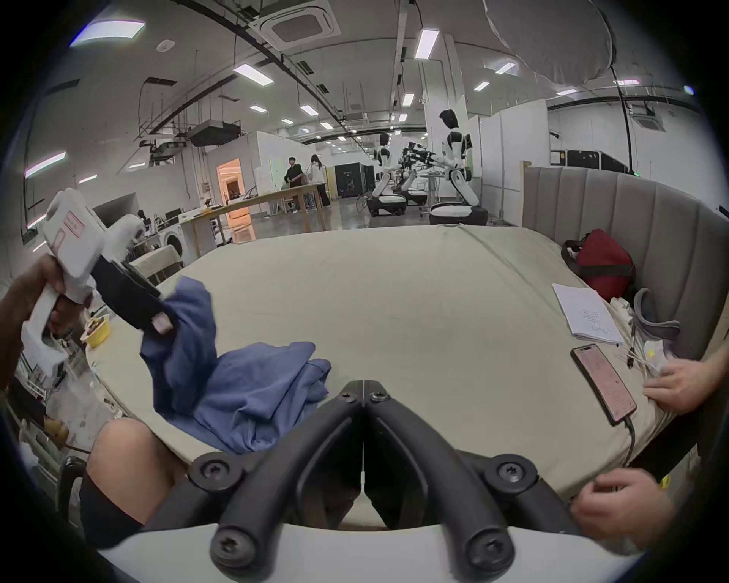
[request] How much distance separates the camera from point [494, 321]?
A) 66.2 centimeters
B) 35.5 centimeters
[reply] B
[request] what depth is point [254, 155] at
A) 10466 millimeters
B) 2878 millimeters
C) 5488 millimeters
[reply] C
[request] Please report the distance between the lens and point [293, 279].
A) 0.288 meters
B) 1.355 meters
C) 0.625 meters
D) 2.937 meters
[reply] C
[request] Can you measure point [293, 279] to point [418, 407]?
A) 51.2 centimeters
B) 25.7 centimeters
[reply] A
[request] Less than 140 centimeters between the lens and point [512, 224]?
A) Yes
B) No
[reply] B
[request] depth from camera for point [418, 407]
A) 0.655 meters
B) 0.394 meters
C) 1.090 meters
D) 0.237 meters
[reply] D
